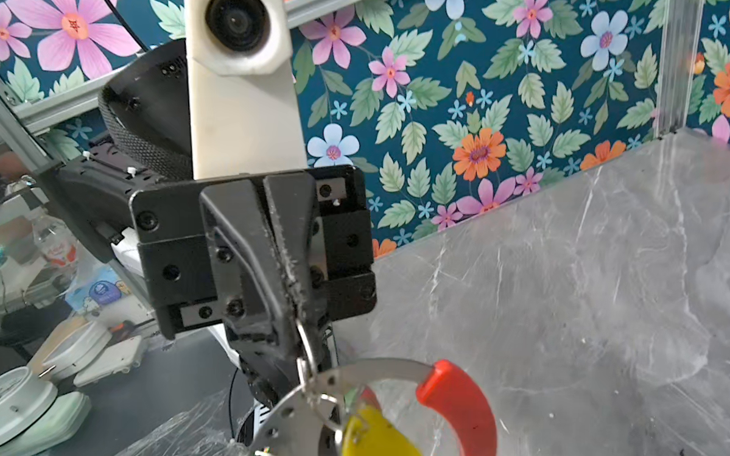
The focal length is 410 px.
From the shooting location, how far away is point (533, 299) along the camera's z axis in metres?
0.553

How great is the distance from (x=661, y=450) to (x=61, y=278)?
4.177 feet

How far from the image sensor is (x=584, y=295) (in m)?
0.529

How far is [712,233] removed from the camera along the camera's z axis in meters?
0.537

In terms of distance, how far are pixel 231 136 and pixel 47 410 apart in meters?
0.679

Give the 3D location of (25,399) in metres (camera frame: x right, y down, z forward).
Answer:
(-0.497, 0.238, 0.616)

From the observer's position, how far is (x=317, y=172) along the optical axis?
20.6 cm

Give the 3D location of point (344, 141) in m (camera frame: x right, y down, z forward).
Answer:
(-0.031, -0.136, 0.714)

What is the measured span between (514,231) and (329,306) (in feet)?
1.791

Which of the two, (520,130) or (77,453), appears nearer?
(77,453)

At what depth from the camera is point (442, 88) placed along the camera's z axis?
0.702 meters

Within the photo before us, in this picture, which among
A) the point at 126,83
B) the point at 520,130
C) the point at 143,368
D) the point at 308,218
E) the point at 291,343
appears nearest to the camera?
the point at 291,343

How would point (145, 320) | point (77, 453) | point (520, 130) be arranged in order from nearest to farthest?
point (77, 453)
point (520, 130)
point (145, 320)

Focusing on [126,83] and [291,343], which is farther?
[126,83]

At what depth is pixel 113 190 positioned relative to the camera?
358 millimetres

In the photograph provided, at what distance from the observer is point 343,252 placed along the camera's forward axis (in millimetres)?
204

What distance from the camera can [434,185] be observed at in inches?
30.71

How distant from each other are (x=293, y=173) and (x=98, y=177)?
0.284m

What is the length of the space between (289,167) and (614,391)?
0.423m

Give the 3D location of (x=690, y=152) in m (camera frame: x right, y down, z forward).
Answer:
(0.554, -0.119, 0.682)

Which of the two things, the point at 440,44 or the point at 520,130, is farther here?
the point at 520,130

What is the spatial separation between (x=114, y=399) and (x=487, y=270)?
0.627 metres

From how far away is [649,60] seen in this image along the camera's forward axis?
29.22 inches
